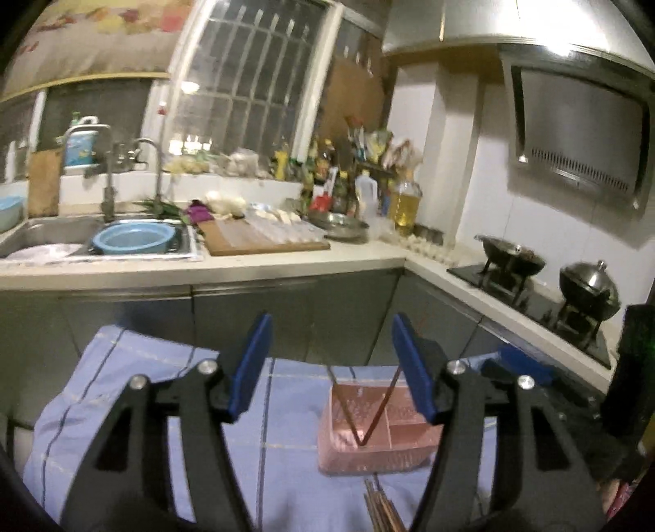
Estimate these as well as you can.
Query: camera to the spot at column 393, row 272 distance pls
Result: Around 96.7 cm.
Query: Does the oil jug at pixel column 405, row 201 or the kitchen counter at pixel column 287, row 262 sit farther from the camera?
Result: The oil jug.
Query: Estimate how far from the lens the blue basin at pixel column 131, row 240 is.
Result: Around 54.1 cm.
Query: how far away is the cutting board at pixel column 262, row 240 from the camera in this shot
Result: Around 74.2 cm.
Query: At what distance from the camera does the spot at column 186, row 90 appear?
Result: Around 85.0 cm.
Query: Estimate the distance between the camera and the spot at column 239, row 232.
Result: Around 76.3 cm.
